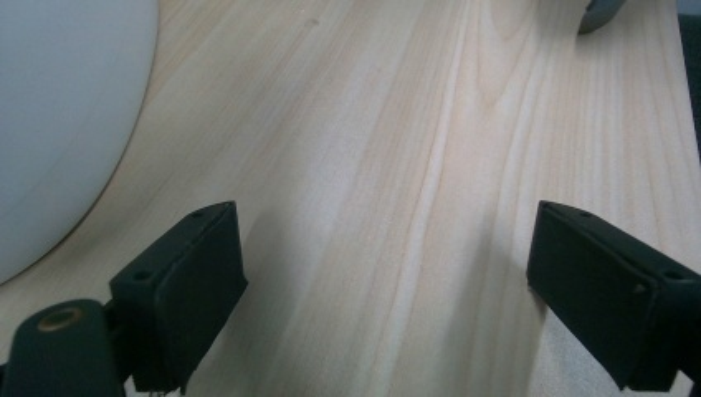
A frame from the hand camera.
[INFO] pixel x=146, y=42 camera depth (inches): 5.4
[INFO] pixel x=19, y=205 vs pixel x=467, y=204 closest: pixel x=19, y=205
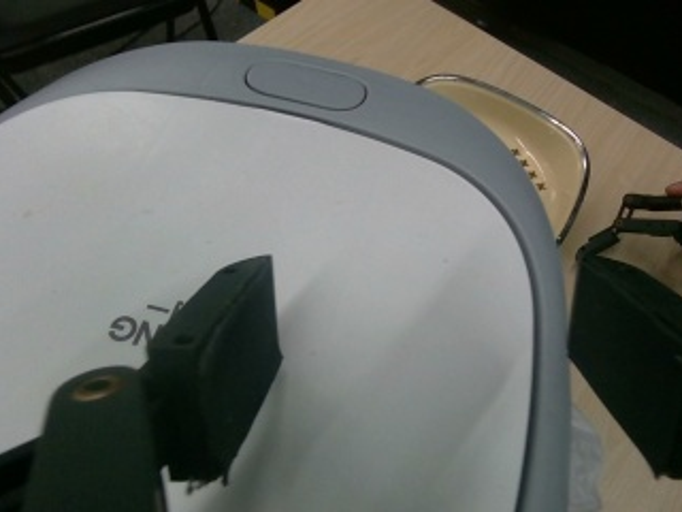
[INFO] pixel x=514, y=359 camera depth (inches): 4.6
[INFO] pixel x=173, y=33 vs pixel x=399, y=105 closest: pixel x=399, y=105
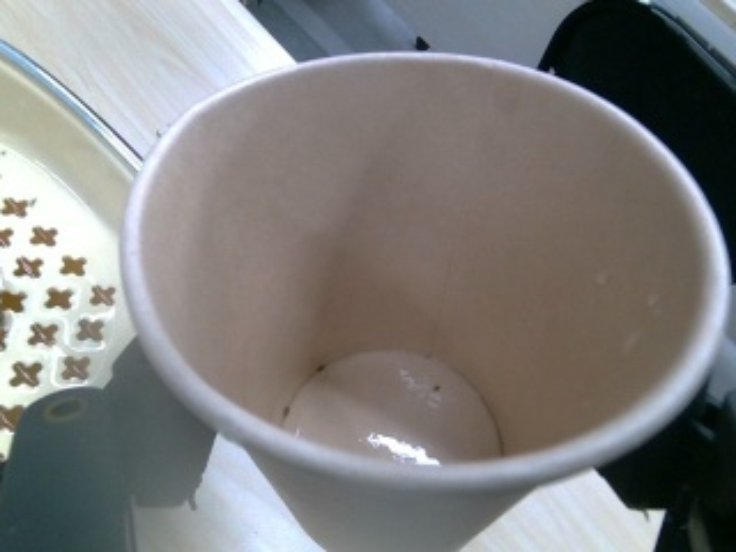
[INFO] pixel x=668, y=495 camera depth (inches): 2.9
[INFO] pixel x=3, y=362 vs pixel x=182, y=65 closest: pixel x=3, y=362
